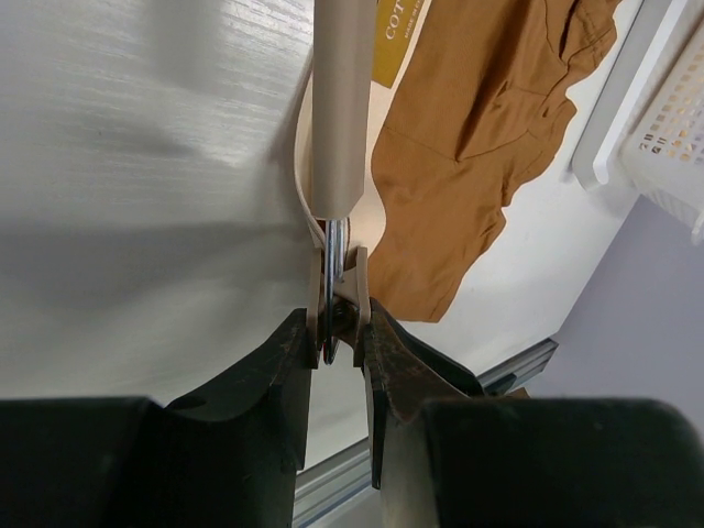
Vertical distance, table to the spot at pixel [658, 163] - 4 cm
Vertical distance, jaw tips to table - 5 cm
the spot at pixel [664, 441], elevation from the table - 14 cm
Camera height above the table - 13 cm
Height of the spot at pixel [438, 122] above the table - 0 cm
